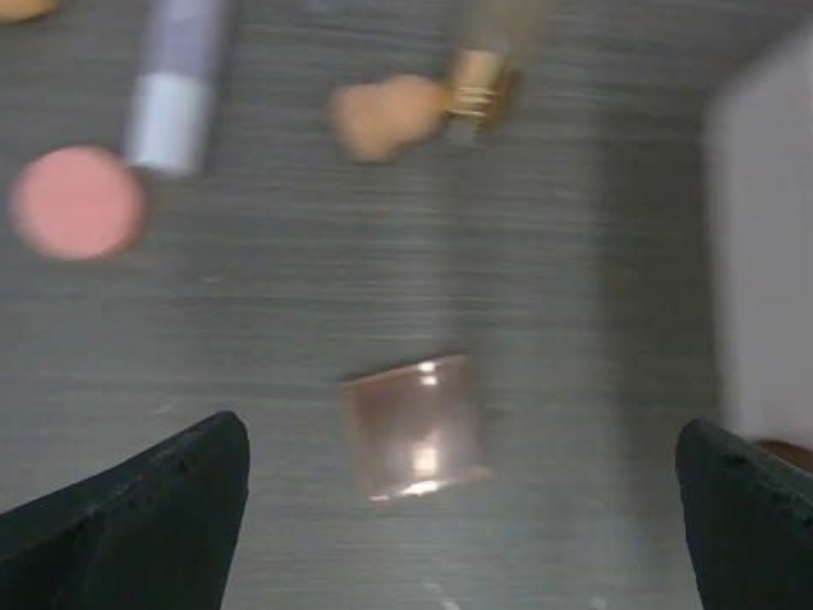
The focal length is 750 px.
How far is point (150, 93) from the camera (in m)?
0.359
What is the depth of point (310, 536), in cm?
40.0
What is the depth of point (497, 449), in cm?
41.0
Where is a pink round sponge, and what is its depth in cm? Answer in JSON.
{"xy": [76, 201], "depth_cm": 36.6}
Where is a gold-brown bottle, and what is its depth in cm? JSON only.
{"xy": [490, 33], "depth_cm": 39.4}
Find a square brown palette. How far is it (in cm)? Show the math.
Location: (416, 427)
Opposite edges: (349, 443), (478, 416)
Apparent span = √((478 − 349)² + (443 − 416)²) = 132 px
Real span ≈ 7.1 cm
Depth = focal length × real span / apparent span = 750 × 7.1 / 132 = 40.3 cm
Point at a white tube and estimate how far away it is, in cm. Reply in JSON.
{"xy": [174, 76], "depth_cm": 36.0}
